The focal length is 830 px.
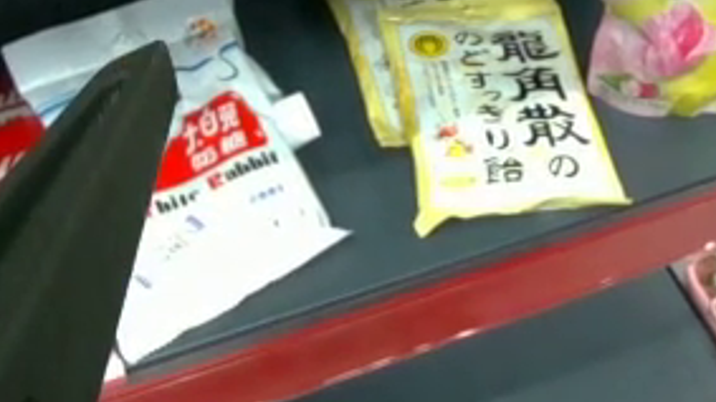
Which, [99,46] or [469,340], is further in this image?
[469,340]

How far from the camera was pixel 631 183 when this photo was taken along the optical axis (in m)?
0.52

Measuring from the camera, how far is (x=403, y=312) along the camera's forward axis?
49.0 cm

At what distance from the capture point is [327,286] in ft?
1.60

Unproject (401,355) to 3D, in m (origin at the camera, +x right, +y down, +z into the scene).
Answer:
(0.026, 0.091, 0.505)

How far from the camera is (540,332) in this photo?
2.916 feet

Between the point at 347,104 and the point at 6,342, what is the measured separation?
1.609ft

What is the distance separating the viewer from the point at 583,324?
88.9cm

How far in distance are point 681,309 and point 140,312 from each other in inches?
24.80

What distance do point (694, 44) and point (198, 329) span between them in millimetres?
342

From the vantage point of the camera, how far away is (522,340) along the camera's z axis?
0.88m

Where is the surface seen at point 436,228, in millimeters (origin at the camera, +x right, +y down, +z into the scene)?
(47, 16, 503)

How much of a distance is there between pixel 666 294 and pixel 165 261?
0.62 metres

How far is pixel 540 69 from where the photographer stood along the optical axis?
0.55m

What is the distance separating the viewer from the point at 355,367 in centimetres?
50.0

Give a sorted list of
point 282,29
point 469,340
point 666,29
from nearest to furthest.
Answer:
point 666,29, point 282,29, point 469,340

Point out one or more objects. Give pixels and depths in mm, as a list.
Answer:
- snack bags [504, 120]: 519 mm
